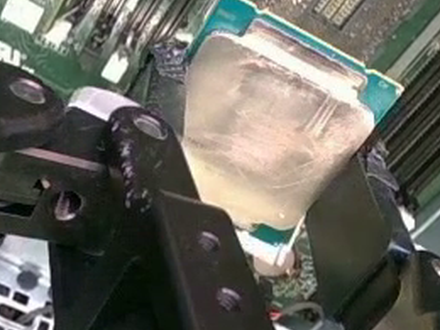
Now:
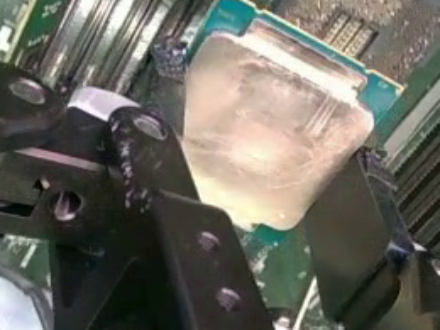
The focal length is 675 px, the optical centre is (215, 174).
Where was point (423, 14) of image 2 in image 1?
out of view
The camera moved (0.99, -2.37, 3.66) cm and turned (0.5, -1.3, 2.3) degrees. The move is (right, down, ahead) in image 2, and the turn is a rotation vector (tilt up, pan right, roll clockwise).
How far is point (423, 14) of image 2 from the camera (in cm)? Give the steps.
Same point in image 1: out of view, so can't triangulate
Depth ~ 19.6 cm
